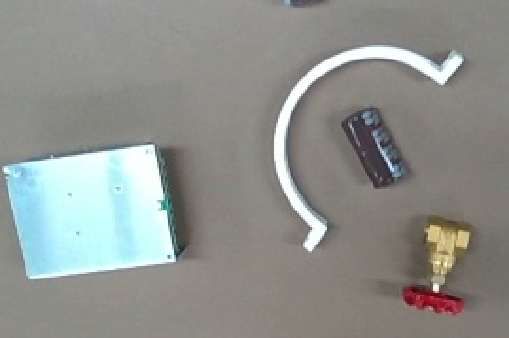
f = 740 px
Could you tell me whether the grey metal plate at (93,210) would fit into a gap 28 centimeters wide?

yes

